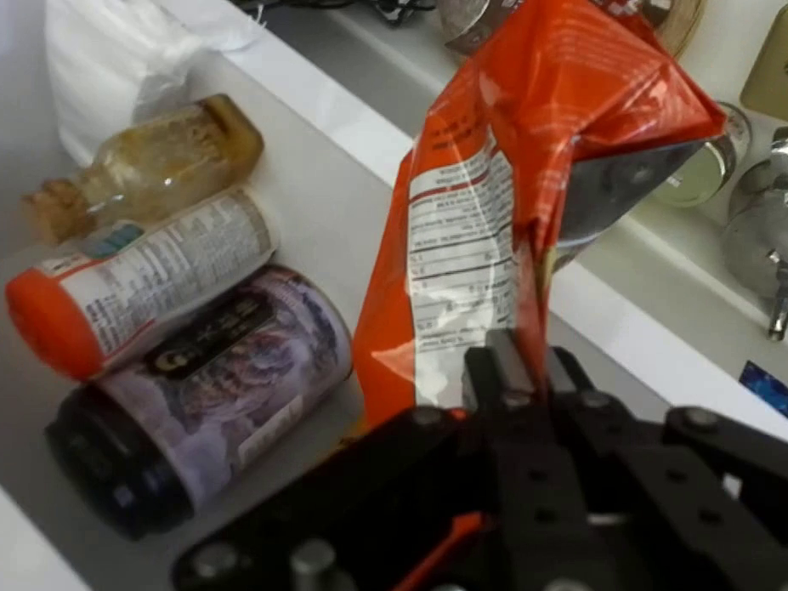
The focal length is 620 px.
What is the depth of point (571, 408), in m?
0.128
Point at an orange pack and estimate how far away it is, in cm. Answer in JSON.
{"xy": [569, 94], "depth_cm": 14.7}
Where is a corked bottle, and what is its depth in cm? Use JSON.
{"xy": [180, 156], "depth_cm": 32.9}
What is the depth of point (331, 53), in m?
0.766
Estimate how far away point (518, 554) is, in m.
0.081
